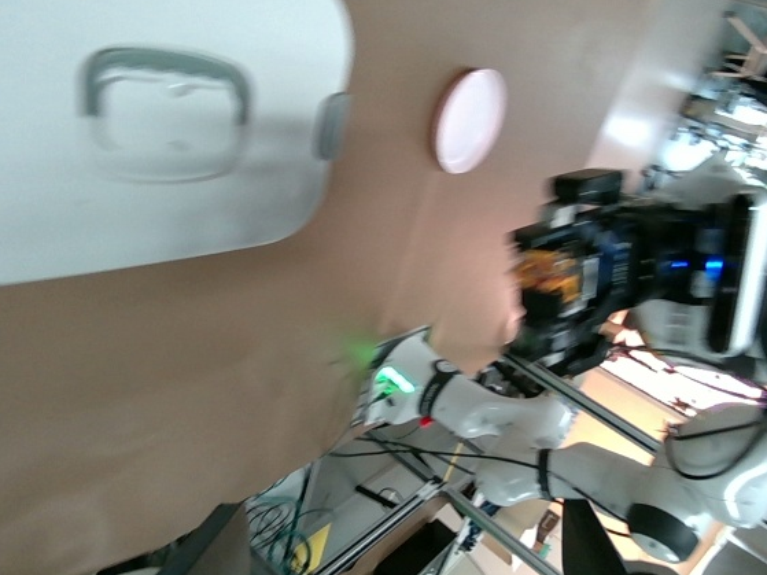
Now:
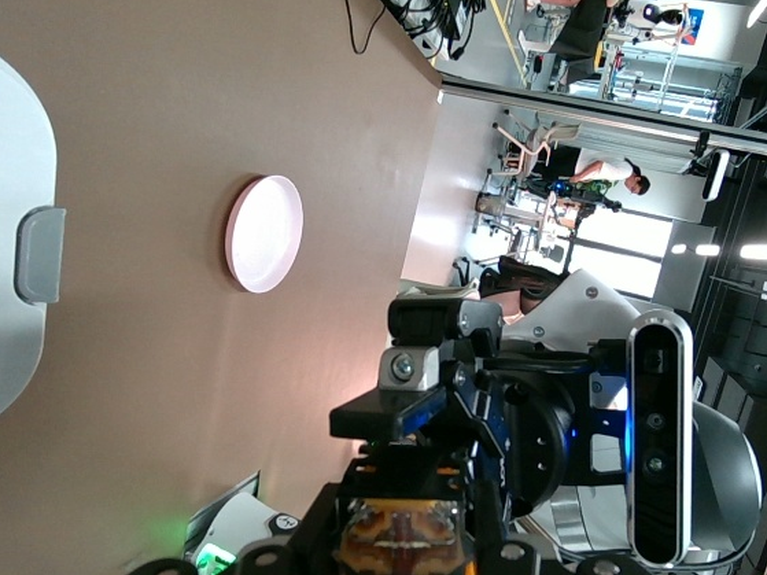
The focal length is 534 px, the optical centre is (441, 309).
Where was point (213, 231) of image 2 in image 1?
[425, 115]
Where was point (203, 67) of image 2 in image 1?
out of view
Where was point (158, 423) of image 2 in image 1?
[367, 265]
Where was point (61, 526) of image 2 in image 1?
[300, 322]
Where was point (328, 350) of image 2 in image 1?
[503, 234]
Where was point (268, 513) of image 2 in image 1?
[433, 357]
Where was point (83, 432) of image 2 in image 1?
[320, 260]
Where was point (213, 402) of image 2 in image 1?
[406, 259]
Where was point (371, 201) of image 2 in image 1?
[567, 98]
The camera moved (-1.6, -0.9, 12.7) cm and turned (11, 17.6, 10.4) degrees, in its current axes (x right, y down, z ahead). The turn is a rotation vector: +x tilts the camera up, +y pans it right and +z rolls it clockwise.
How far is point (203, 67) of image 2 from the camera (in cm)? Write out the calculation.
Same point in image 1: out of view, so can't triangulate
Estimated depth ≈ 64.2 cm
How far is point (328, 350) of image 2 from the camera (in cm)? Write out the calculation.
Same point in image 1: (503, 234)
Lens distortion: small
Corrected for the turn = (503, 234) rotated by (-11, -17.6, -10.4) degrees = (333, 342)
Shift in y = 342 − 350 = -8 px, too small to triangulate
Estimated depth ≈ 121.6 cm
